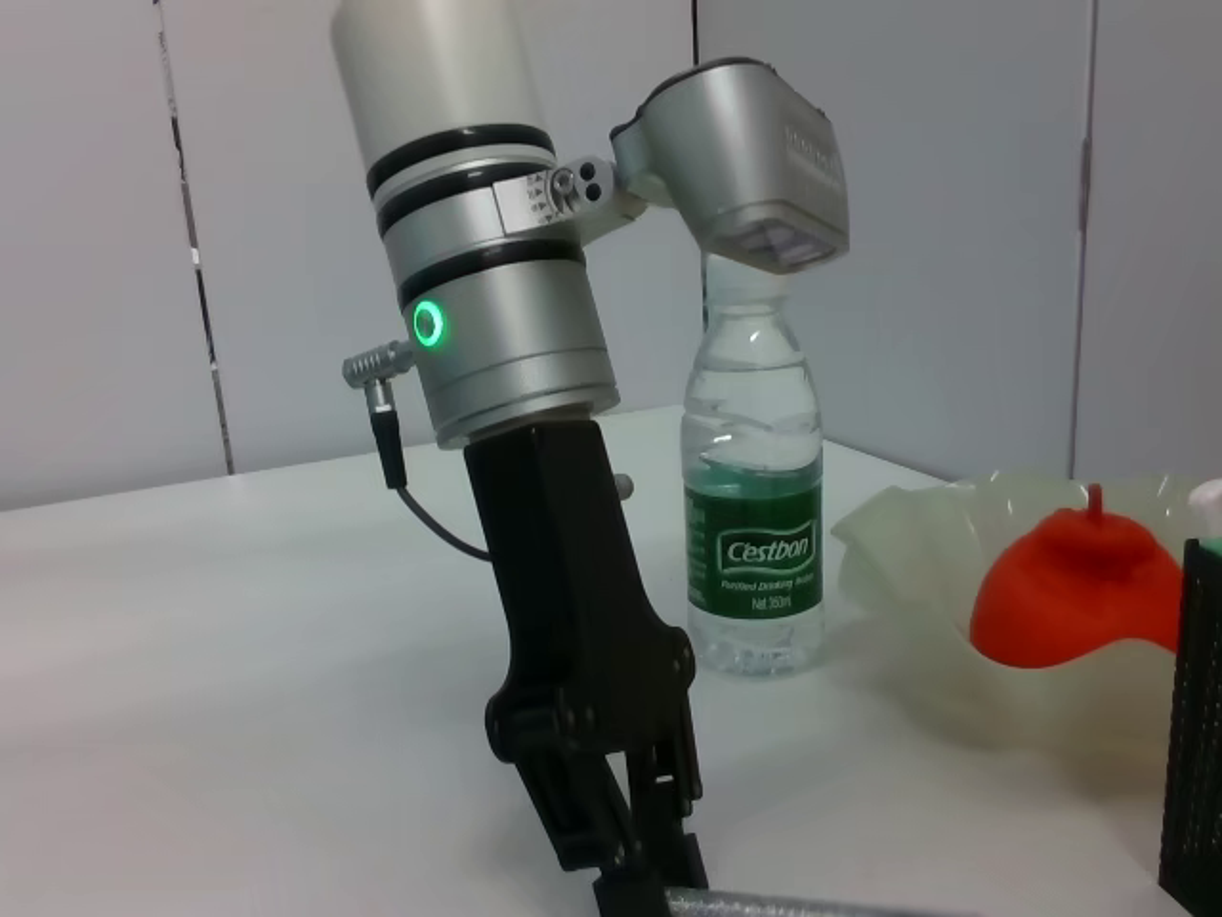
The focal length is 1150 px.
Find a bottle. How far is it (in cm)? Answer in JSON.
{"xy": [753, 438], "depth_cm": 46.1}
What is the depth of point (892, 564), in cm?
51.1
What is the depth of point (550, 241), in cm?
31.1
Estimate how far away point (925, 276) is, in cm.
73.8
